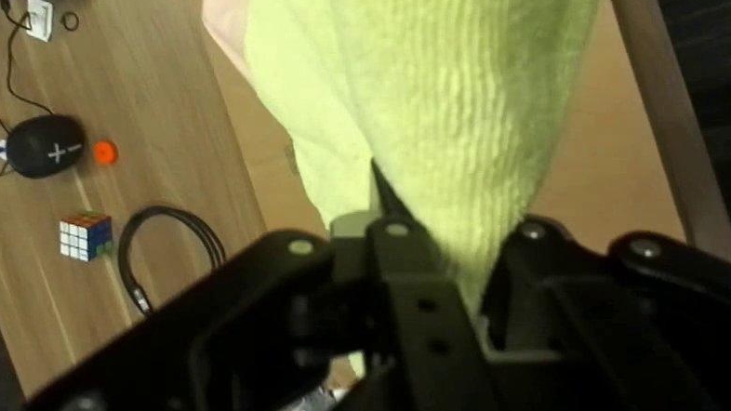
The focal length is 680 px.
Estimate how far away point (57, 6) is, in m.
1.100
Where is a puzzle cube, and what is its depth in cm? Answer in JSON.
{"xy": [86, 232], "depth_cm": 108.9}
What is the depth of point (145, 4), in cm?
102.0
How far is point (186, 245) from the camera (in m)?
1.073
